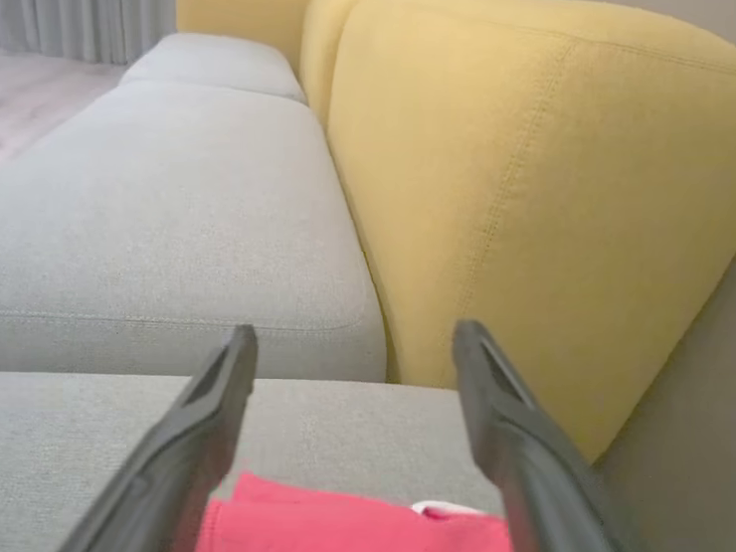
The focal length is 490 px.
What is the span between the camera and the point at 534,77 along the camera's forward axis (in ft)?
1.402

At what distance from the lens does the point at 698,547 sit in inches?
22.87

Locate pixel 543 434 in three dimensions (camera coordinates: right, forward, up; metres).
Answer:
(0.028, 0.077, -0.025)

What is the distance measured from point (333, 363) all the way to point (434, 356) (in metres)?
0.112

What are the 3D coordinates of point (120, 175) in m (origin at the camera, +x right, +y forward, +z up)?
(-0.349, 0.682, 0.142)

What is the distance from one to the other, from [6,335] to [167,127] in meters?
0.567

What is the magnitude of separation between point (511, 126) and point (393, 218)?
0.255 m

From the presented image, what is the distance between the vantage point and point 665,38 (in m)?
0.418

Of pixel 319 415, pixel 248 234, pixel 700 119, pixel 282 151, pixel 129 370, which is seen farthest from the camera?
pixel 282 151

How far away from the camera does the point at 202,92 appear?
120.8 cm

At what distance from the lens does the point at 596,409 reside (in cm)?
57.8

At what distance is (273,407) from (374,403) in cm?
8.4

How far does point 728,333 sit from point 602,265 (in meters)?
0.187

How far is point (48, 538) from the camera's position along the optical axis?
23.7 cm

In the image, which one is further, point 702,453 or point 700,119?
point 702,453

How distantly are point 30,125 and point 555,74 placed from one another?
6.932 feet

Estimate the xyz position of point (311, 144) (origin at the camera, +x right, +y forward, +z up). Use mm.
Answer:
(-121, 1056, 280)

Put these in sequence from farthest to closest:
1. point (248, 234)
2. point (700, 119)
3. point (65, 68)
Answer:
point (65, 68)
point (248, 234)
point (700, 119)

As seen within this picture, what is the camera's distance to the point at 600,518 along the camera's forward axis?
2.50 inches

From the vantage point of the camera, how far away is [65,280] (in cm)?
48.4

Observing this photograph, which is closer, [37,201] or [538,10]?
[538,10]

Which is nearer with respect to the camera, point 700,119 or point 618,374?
point 700,119

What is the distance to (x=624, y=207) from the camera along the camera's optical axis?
1.452 ft
